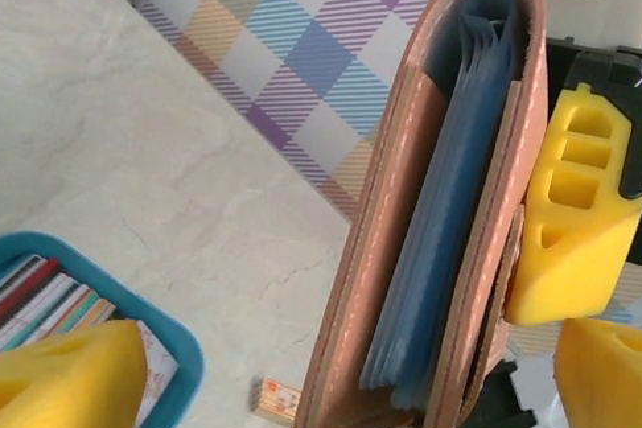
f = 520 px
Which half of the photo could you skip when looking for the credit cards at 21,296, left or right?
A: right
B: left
A
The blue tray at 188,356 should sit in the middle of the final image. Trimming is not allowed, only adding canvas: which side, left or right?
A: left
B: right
A
